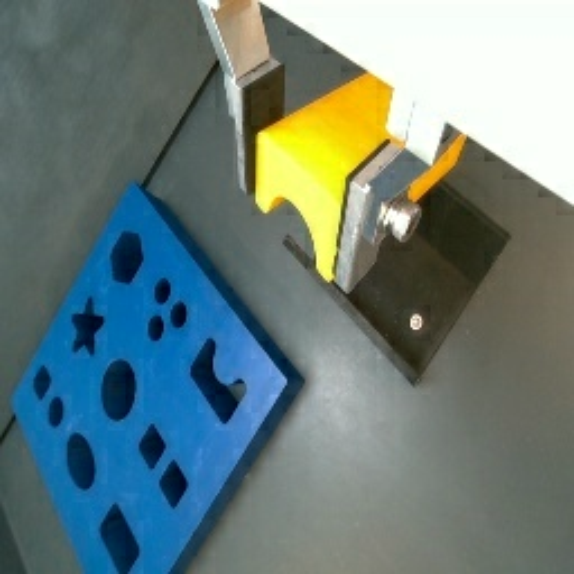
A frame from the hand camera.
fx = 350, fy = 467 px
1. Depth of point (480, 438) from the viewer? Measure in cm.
27 cm
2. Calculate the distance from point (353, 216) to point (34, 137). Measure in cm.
40 cm
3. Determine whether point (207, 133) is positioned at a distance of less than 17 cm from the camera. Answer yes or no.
no
